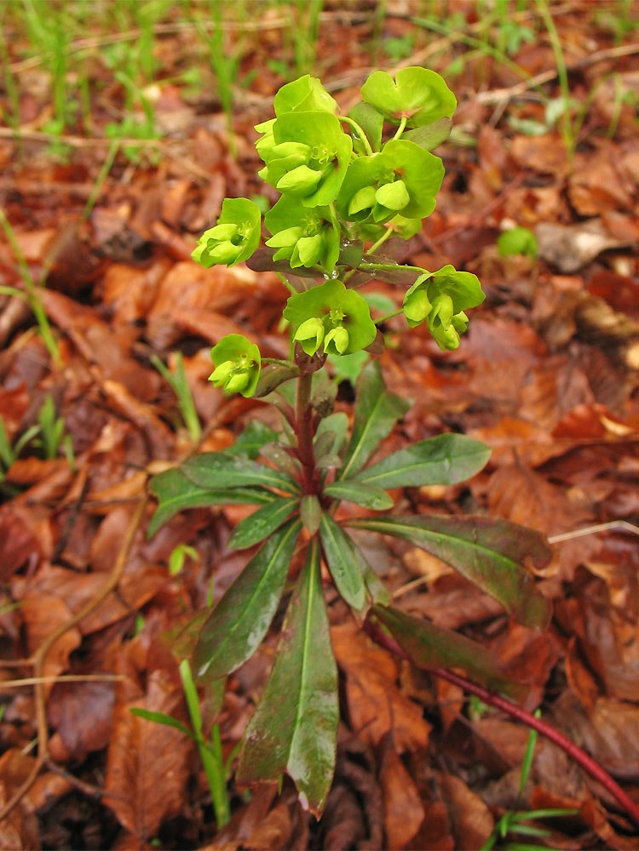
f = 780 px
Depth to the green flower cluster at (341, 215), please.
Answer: 6.0 inches
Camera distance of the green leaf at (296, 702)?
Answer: 7.4 inches
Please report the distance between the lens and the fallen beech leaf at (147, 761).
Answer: 8.7 inches
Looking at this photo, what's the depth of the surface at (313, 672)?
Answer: 7.5 inches
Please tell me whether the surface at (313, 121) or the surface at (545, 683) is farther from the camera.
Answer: The surface at (545, 683)
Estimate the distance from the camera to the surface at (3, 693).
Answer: 9.5 inches
